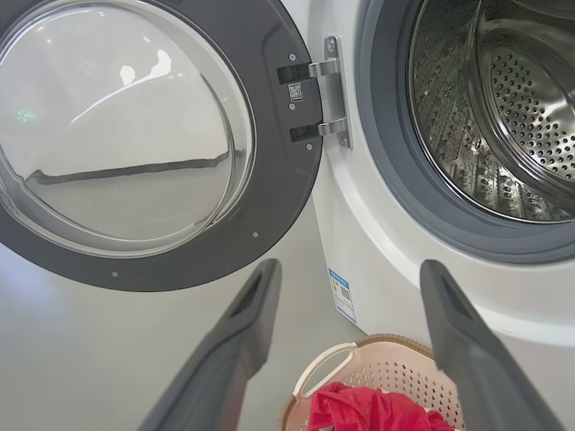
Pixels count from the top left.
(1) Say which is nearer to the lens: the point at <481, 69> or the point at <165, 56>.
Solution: the point at <165, 56>
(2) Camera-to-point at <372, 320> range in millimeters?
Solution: 568 mm
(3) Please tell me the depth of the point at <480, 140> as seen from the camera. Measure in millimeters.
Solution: 577 mm
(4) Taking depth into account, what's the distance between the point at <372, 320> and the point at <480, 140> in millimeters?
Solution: 366 mm
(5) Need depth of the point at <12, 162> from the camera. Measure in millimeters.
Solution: 385 mm
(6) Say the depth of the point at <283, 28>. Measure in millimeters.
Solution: 394 mm
